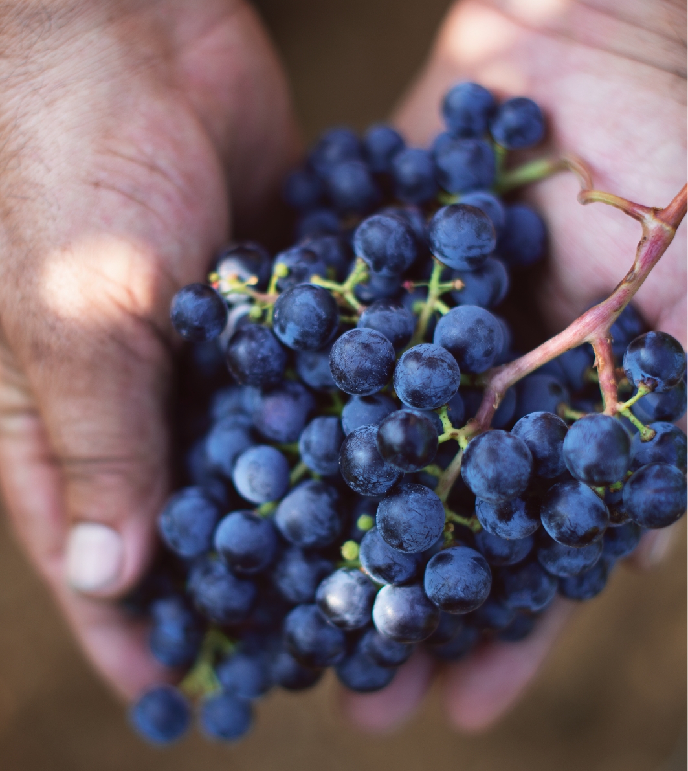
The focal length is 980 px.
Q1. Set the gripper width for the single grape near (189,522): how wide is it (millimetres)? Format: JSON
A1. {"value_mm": 14}

